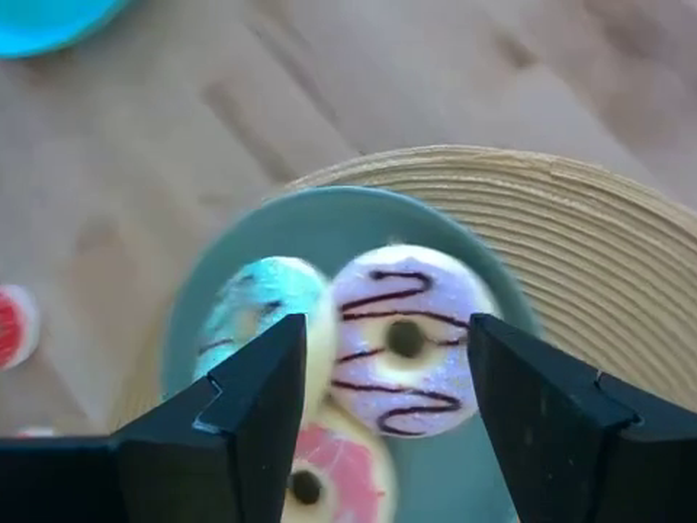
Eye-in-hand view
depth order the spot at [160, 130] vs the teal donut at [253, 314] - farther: the spot at [160, 130]
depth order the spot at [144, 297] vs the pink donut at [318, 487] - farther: the spot at [144, 297]
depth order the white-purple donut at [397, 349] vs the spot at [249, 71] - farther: the spot at [249, 71]
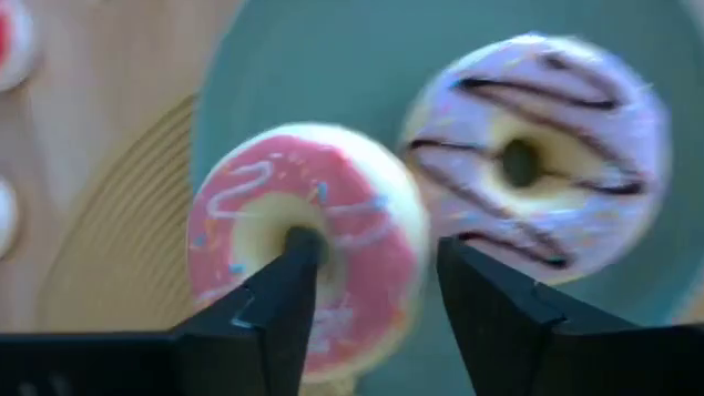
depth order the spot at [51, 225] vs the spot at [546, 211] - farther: the spot at [51, 225]
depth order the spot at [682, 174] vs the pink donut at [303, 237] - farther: the spot at [682, 174]
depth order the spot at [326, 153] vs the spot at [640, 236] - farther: the spot at [640, 236]
